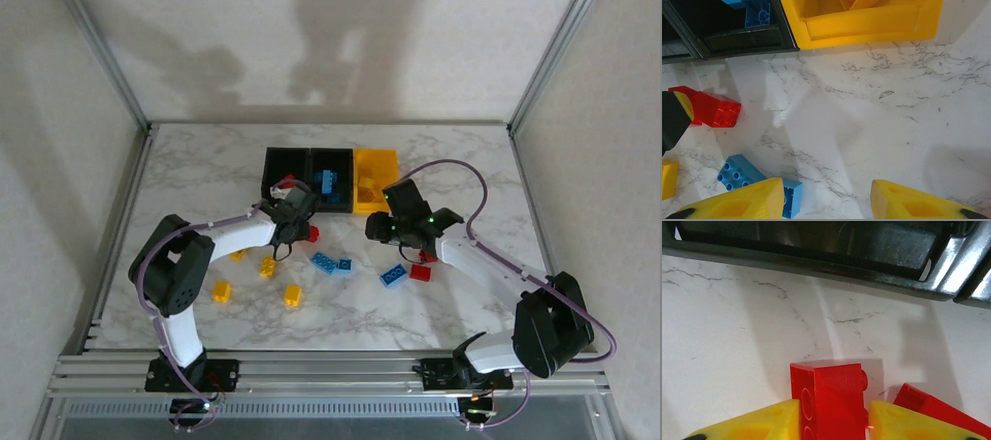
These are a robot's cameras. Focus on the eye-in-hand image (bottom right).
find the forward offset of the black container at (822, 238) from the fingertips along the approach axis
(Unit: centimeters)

Around 2.0 centimeters to go.

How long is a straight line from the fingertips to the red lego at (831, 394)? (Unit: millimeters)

Roughly 15 millimeters.

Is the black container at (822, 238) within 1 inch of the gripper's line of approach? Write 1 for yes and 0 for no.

0

